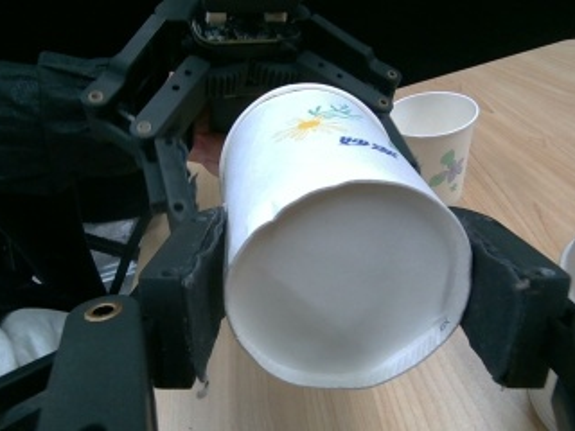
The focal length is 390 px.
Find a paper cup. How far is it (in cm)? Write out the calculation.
Position in the image: (347, 277)
Opposite edges: (228, 240), (463, 230)
Span in pixels = sqrt((463 - 228)**2 + (240 - 230)**2) = 235 px
Real span ~ 4.7 cm
Distance from the camera = focal length * real span / span in pixels = 390 * 4.7 / 235 = 7.8 cm
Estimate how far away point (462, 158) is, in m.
0.306
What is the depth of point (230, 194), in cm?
9.6
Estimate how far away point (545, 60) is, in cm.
50.0
